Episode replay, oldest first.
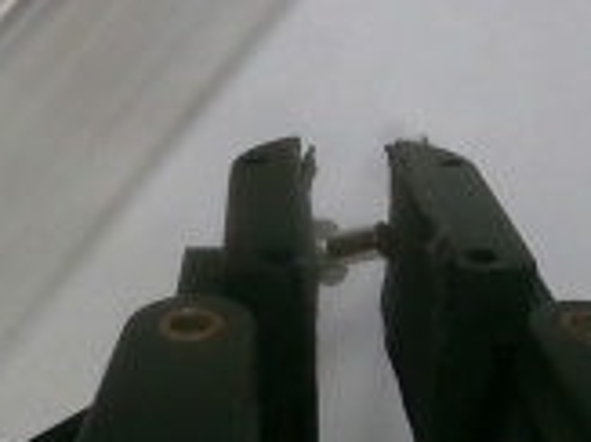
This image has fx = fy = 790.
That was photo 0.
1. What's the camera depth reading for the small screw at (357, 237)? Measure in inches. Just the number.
5.0
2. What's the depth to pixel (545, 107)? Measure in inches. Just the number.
5.8
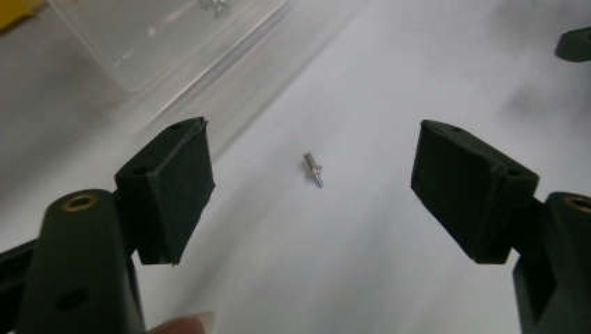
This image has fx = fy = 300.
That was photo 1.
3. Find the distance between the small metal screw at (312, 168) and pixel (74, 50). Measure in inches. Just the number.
5.4
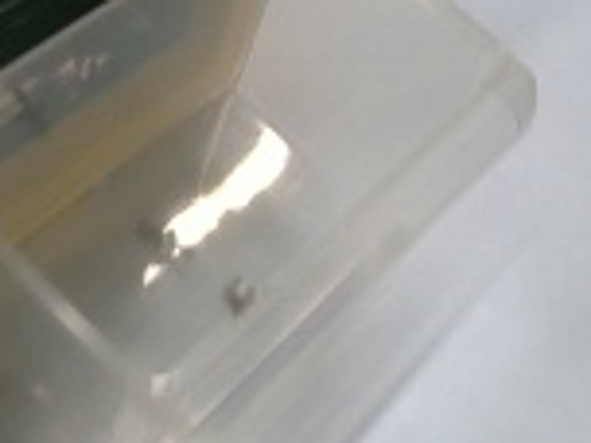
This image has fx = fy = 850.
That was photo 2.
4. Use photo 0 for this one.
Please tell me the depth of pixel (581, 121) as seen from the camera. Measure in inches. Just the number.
5.8
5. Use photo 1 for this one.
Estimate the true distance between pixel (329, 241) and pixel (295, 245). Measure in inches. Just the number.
0.7
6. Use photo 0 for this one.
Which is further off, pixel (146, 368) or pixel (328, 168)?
pixel (328, 168)
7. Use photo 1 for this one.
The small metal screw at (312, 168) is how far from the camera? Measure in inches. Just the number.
6.2
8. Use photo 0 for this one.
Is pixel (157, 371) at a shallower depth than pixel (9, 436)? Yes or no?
yes
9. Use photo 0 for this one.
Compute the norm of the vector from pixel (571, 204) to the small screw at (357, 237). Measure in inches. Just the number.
1.7
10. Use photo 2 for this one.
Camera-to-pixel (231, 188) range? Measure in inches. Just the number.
11.2
